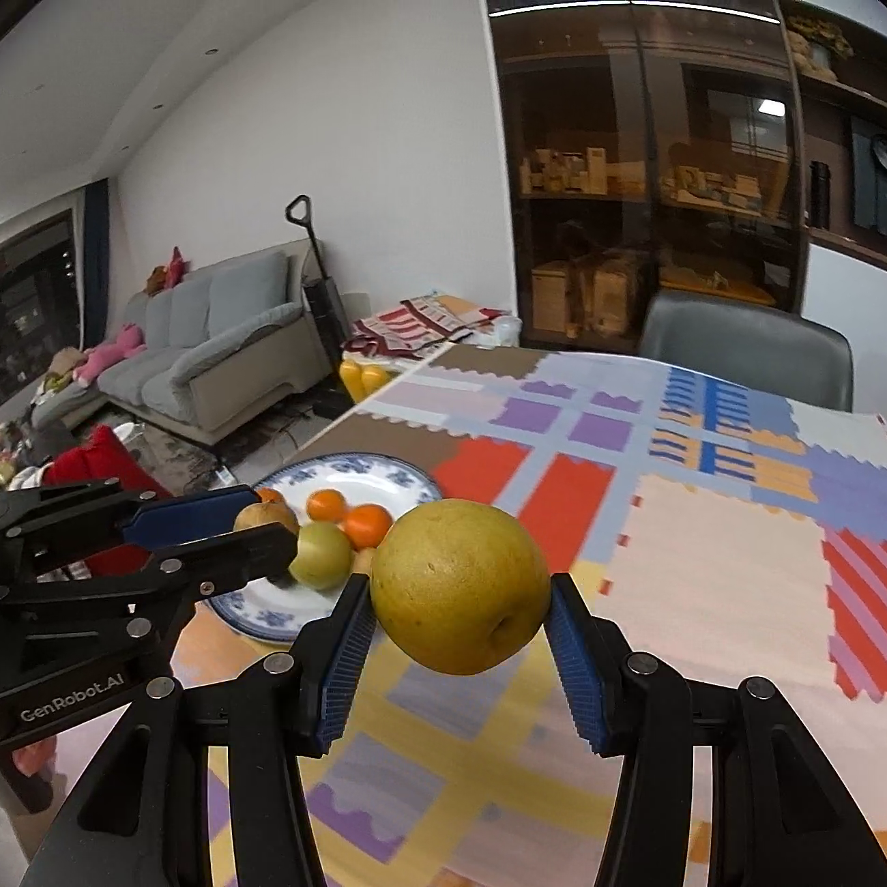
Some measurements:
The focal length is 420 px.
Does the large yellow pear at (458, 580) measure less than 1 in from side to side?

no

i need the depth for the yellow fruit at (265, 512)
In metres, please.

approx. 0.149 m

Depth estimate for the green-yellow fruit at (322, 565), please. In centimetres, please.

approx. 27.3 cm

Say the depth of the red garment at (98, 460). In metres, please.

approx. 0.406 m

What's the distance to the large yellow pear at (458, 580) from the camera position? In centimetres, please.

approx. 9.7 cm

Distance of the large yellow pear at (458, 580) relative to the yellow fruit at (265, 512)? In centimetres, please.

approx. 9.1 cm

